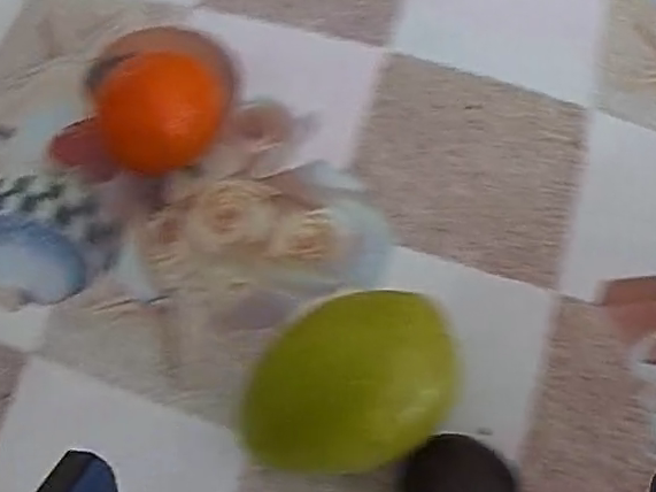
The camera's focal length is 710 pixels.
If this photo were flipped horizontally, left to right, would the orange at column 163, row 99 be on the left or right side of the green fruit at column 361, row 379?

right

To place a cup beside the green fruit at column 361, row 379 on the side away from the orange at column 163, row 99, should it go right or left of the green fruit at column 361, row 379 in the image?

right

